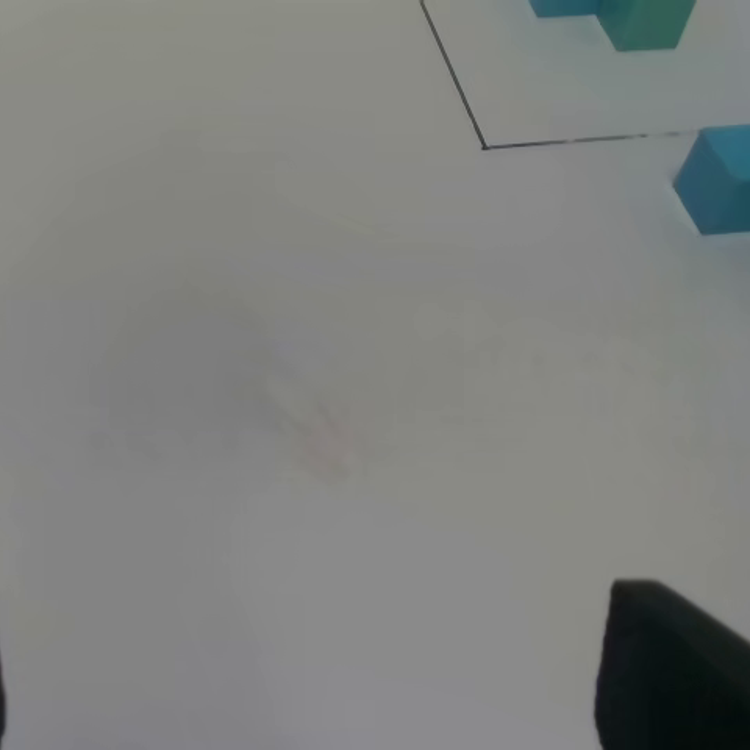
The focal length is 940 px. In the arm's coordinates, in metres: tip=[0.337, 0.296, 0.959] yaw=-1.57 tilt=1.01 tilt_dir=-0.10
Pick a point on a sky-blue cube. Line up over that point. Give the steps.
Sky-blue cube: at (728, 175)
Spot straight below the gripper: below the image
Gap right in the image ≈ 0.257 m
Gap up in the image ≈ 0.314 m
Image right, in the arm's axes = (cos(yaw), sin(yaw)) = (cos(-1.57), sin(-1.57)) = (0.001, -1.000)
Image up, in the arm's axes = (-sin(yaw), cos(yaw)) = (1.000, 0.001)
Move = gap right × image right + gap up × image up = 0.257 × (0.001, -1.000) + 0.314 × (1.000, 0.001) = (0.314, -0.257) m
Target = tip + move = (0.337, 0.296) + (0.314, -0.257) = (0.651, 0.039) m
Length of the move = √(0.314² + (-0.257)²) = 0.406 m
Lined up before the move (within 0.02 m)? 0.406 ≥ 0.02, so no
